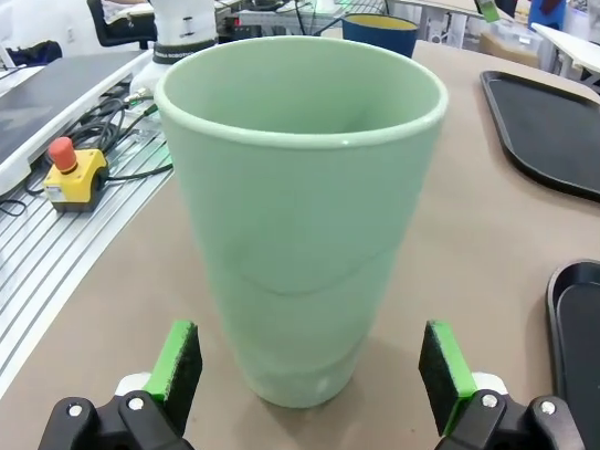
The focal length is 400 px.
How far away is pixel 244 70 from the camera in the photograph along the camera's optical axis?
144mm

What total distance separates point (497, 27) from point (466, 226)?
3478 millimetres

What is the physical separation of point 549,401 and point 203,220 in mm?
109

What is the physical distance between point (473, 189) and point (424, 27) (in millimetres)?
1411

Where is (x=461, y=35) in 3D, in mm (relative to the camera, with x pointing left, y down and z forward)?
(-1415, -1688, 3076)

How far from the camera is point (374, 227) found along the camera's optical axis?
4.32 inches

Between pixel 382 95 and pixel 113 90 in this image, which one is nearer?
pixel 382 95

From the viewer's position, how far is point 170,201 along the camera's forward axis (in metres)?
0.34

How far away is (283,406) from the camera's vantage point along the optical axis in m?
0.20

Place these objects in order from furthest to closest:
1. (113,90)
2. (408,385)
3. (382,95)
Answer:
1. (113,90)
2. (408,385)
3. (382,95)

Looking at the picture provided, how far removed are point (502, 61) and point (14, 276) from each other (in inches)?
36.60

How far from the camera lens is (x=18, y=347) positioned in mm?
368

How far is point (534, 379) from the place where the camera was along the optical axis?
0.20 meters

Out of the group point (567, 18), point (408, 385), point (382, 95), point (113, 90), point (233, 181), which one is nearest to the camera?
point (233, 181)

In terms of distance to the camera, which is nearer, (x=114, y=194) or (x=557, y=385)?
(x=557, y=385)

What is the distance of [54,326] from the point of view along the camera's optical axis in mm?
232

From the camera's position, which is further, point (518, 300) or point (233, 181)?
point (518, 300)

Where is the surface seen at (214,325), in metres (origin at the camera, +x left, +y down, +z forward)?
(0.054, 0.063, 0.244)

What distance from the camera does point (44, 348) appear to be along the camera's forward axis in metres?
0.22

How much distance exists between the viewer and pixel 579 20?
2.29 metres

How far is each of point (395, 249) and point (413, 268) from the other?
0.518ft

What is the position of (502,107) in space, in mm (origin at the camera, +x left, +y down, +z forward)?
(-280, -165, 492)

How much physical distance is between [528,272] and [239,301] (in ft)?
0.79
